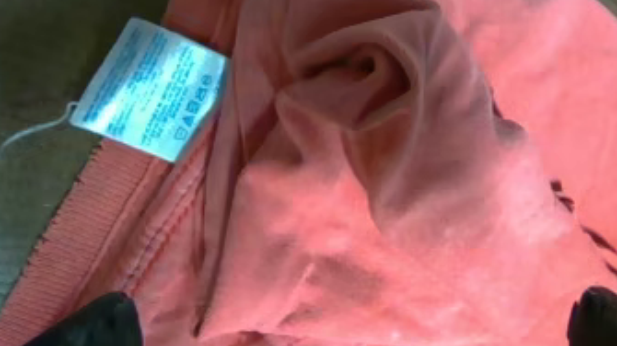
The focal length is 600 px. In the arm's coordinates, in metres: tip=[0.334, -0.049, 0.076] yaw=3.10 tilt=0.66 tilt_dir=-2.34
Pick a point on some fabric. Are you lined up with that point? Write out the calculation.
Fabric: at (459, 161)
Going straight down, the gripper lands at: (232, 244)
Offset right in the picture ~ 0.046 m
Offset up in the picture ~ 0.023 m
Picture right, in the arm's axes = (cos(yaw), sin(yaw)) = (cos(3.10), sin(3.10)) = (-0.999, 0.042)
Picture up, in the arm's axes = (-sin(yaw), cos(yaw)) = (-0.042, -0.999)
Move = offset right * picture right + offset up * picture up = 0.046 * (-0.999, 0.042) + 0.023 * (-0.042, -0.999) = (-0.047, -0.021) m
Goal = tip + move = (0.334, -0.049) + (-0.047, -0.021) = (0.287, -0.070) m
Length of the move = sqrt((-0.047)**2 + (-0.021)**2) = 0.051 m
Lined up (within 0.02 m)? 0.051 >= 0.02, so no
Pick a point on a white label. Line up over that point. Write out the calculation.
White label: at (153, 91)
Going straight down, the gripper lands at: (232, 244)
Offset right in the picture ~ -0.019 m
Offset up in the picture ~ 0.039 m
Picture right, in the arm's axes = (cos(yaw), sin(yaw)) = (cos(3.10), sin(3.10)) = (-0.999, 0.042)
Picture up, in the arm's axes = (-sin(yaw), cos(yaw)) = (-0.042, -0.999)
Move = offset right * picture right + offset up * picture up = -0.019 * (-0.999, 0.042) + 0.039 * (-0.042, -0.999) = (0.017, -0.040) m
Goal = tip + move = (0.334, -0.049) + (0.017, -0.040) = (0.351, -0.089) m
Length of the move = sqrt(0.017**2 + (-0.040)**2) = 0.043 m
Lined up before the move (within 0.02 m)? 0.043 >= 0.02, so no
